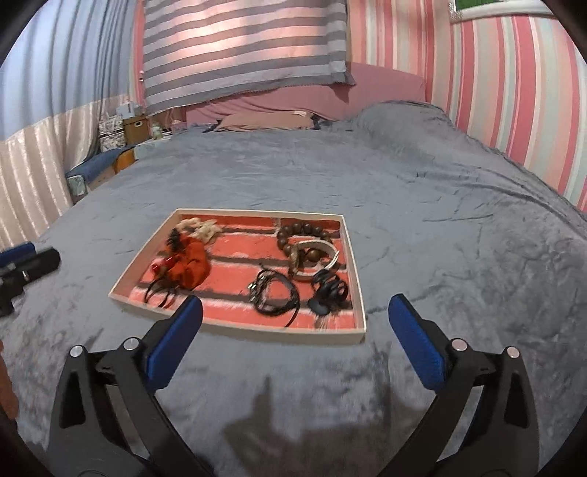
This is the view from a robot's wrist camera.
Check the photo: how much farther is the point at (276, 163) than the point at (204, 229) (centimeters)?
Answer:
Something like 37.7 centimeters.
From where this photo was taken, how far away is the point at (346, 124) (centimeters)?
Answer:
It's about 140.4 centimeters away.
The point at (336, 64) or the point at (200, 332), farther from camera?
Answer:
Looks like the point at (336, 64).
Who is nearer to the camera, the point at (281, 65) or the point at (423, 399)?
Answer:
The point at (423, 399) is closest.
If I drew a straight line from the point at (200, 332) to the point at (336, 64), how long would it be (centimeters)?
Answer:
Straight line: 171.6 centimeters.
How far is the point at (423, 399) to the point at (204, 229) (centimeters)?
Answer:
My estimate is 40.1 centimeters.
